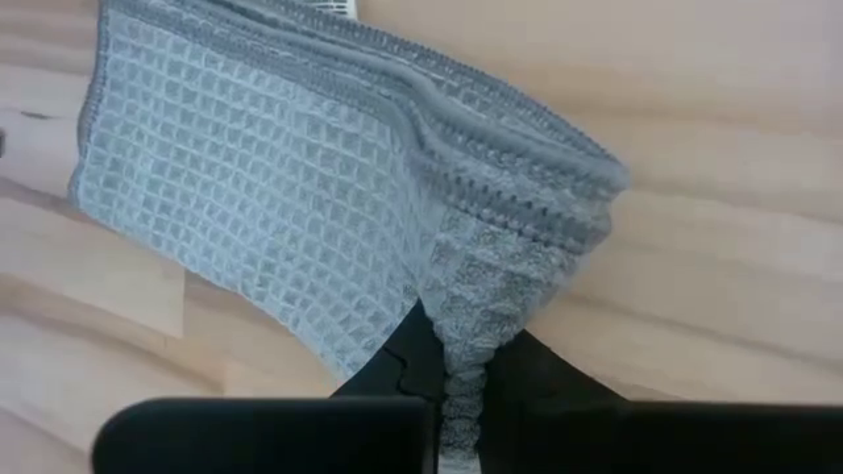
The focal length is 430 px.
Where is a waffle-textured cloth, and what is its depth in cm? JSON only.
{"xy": [318, 159], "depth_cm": 15.5}
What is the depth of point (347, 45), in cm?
14.3
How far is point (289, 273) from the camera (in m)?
0.167
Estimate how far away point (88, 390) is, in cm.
24.0
